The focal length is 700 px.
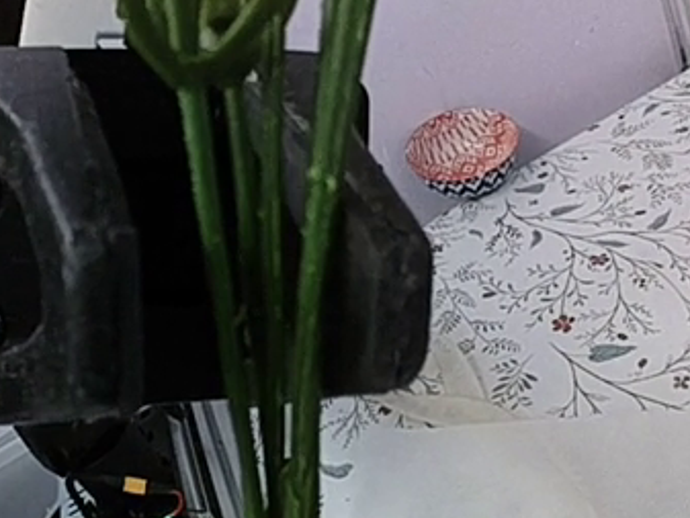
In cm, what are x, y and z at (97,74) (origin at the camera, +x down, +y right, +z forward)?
(-3.1, -4.0, 10.7)

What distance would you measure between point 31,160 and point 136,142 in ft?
0.140

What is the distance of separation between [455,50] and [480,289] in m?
0.289

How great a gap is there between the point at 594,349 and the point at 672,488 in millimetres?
132

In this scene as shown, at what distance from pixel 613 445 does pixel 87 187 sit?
38.1 cm

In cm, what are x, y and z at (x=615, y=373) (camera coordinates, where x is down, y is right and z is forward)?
(7.2, 17.6, 42.6)

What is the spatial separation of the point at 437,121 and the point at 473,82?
0.061m

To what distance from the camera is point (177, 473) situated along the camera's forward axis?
50.9cm

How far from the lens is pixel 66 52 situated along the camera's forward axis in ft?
0.346

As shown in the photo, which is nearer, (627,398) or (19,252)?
(19,252)

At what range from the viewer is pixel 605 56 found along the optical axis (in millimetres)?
774

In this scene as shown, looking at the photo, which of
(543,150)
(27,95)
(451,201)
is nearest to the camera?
(27,95)

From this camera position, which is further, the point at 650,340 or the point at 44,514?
the point at 44,514

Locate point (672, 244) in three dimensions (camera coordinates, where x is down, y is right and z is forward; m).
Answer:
(-0.014, 0.256, 0.505)

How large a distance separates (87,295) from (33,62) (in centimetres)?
5.6

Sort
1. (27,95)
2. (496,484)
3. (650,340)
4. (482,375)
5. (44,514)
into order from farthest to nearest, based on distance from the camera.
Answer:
(44,514) > (482,375) > (650,340) > (496,484) > (27,95)

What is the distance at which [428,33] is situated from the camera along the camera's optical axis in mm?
699

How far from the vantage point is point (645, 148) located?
0.638m

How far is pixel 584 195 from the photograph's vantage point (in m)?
0.614

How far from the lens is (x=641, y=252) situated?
1.687 ft

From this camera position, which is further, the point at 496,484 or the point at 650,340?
the point at 650,340

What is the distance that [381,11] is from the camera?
67.4 cm

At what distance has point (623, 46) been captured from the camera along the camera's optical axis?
2.552ft
